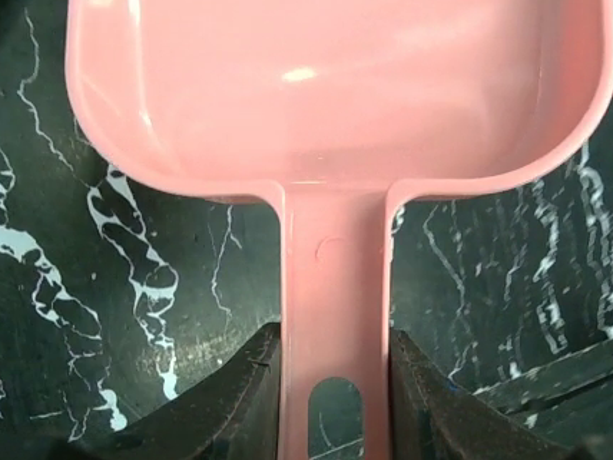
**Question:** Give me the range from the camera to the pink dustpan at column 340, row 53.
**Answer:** 6.4 inches.

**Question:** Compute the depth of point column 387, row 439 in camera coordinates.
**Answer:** 2.9 inches.

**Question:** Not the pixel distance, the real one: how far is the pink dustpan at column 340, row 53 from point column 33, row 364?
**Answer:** 9.5 inches.

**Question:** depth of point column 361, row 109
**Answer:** 6.2 inches.

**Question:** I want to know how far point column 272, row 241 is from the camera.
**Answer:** 13.6 inches.

